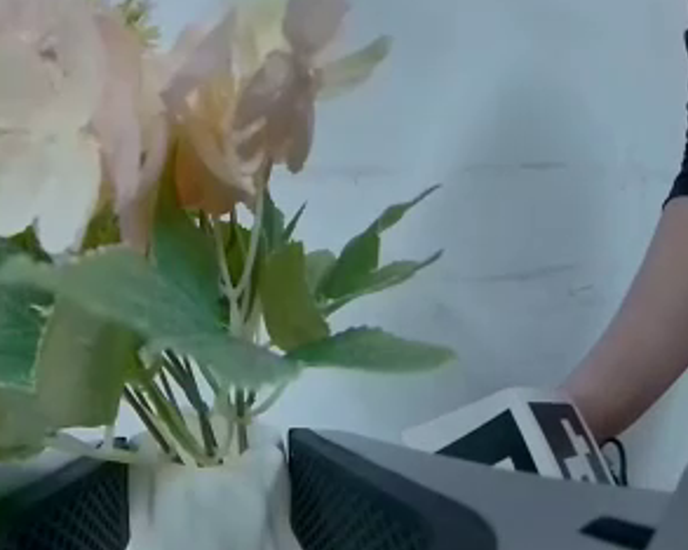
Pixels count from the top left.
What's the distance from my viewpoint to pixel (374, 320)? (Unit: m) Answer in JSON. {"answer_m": 0.38}
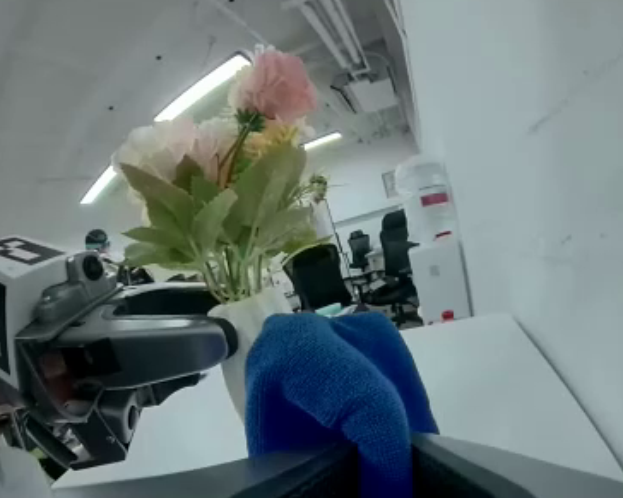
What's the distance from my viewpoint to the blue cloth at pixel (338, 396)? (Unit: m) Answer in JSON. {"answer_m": 0.07}
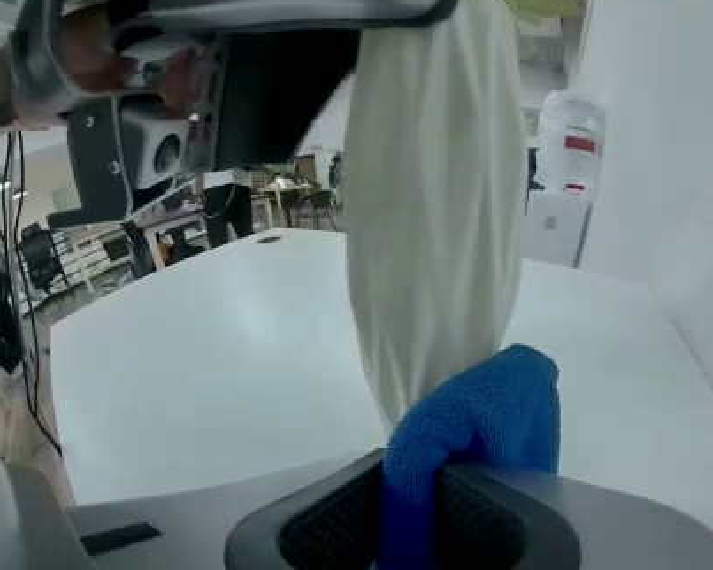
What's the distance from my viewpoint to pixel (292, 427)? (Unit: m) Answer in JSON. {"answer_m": 0.19}
